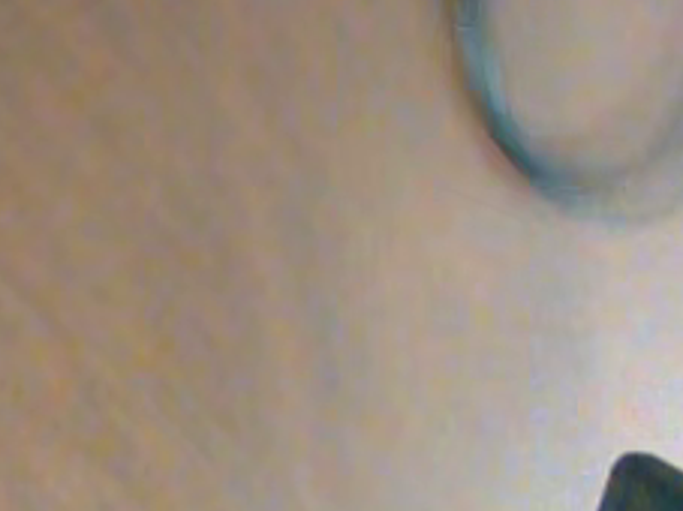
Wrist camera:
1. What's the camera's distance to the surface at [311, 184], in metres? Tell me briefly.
In this image, the depth of the surface at [311, 184] is roughly 0.221 metres.
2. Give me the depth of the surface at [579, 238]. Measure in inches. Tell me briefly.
Along the camera's viewing axis, the surface at [579, 238] is 12.6 inches out.
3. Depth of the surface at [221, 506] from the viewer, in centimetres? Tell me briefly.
The camera sees the surface at [221, 506] at a depth of 21.9 centimetres.
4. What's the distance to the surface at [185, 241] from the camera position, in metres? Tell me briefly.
Along the camera's viewing axis, the surface at [185, 241] is 0.195 metres out.
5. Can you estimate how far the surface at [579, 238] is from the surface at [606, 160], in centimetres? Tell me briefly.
Straight-line distance, the surface at [606, 160] to the surface at [579, 238]: 2.7 centimetres.
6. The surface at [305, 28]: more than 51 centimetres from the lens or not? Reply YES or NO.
NO
